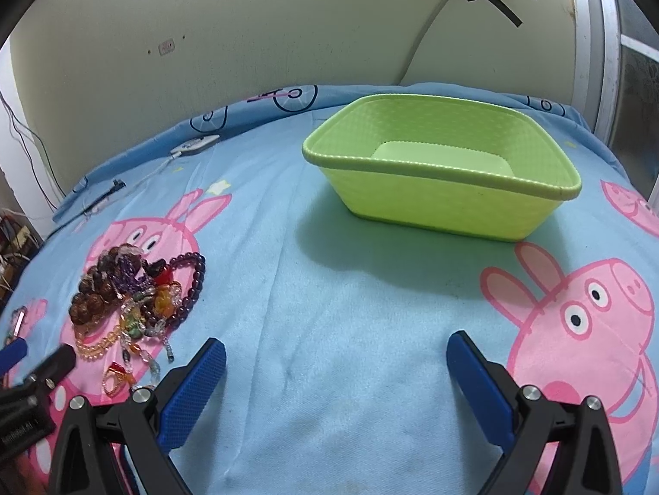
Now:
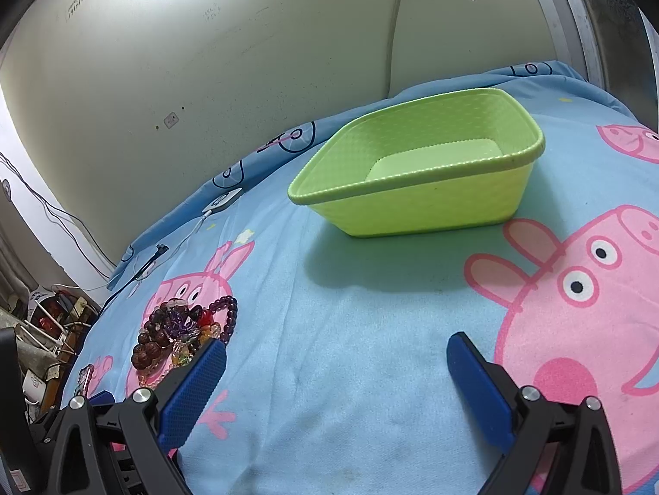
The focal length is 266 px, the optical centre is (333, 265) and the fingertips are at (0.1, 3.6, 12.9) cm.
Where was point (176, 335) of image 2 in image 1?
[126, 291]
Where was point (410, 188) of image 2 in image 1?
[455, 184]
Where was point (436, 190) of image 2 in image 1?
[480, 195]
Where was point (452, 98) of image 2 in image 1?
[478, 108]
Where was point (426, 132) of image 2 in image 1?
[441, 131]
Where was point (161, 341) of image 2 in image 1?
[106, 294]
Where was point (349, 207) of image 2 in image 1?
[375, 183]
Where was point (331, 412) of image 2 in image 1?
[332, 418]
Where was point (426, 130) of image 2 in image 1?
[442, 129]
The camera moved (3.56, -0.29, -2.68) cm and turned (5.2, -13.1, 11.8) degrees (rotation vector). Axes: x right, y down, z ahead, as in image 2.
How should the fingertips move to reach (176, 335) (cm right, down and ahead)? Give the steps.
Same point in image 1: (126, 291)
Lens distortion: too large to triangulate
Depth by eye ≈ 20.1 cm
Right of the camera ≈ -14.0 cm
Down from the camera ≈ 6.2 cm
From the fingertips = (right, down, depth) − fingertips = (-14.0, 6.2, 20.1) − (0.1, 3.6, 12.9) = (-14.1, 2.6, 7.2) cm
Between the fingers? no
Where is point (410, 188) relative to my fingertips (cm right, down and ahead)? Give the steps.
Same point in image 1: (455, 184)
Lens distortion: noticeable, but triangulation still works here
Without the rotation = (455, 184) rotated by (-5.2, 13.1, -11.8) degrees = (513, 168)
Shift in x = 513 − 410 = 103 px
Pixels from centre = 513 − 333 = 180 px
Depth = (focal length × move right − pixels from centre × move ahead) / shift = (266 × 3.56 − 180 × (-2.68)) / 103 = (946.96 − (-482.4)) / 103 = 1429.36 / 103 = 13.9 cm
Right of the camera ≈ 4.3 cm
Down from the camera ≈ -4.3 cm
From the fingertips = (right, down, depth) − fingertips = (4.3, -4.3, 13.9) − (0.1, 3.6, 12.9) = (4.2, -7.9, 1.0) cm
Between the fingers? no
